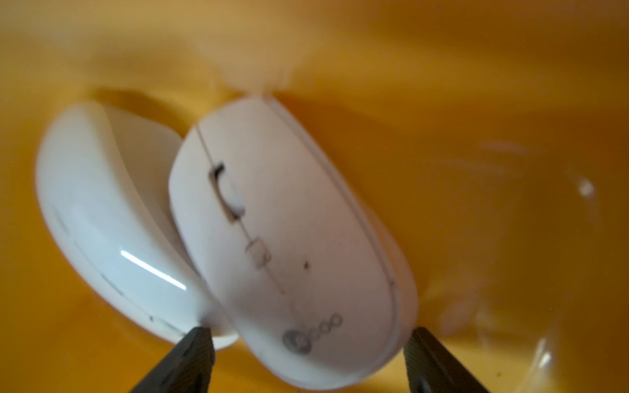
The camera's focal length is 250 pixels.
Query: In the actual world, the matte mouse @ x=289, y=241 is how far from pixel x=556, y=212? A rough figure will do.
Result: approximately 9 cm
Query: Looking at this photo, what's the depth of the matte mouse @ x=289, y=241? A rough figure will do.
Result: approximately 8 cm
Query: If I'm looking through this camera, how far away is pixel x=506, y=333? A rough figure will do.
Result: approximately 9 cm
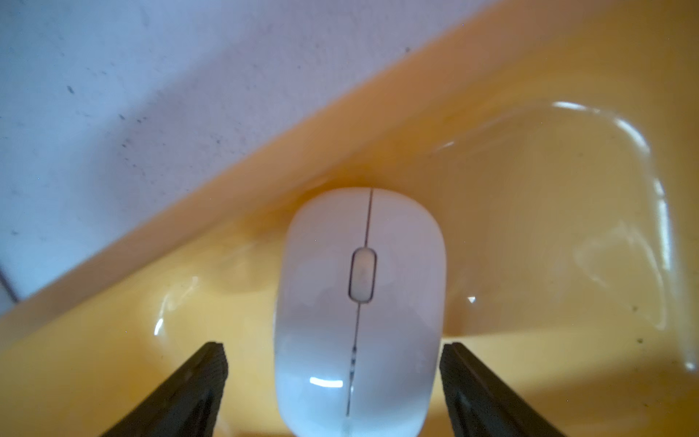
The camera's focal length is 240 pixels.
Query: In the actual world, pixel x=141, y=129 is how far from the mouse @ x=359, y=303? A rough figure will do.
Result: approximately 12 cm
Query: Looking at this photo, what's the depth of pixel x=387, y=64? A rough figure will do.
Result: approximately 9 cm
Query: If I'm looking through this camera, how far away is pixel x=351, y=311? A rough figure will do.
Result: approximately 8 cm
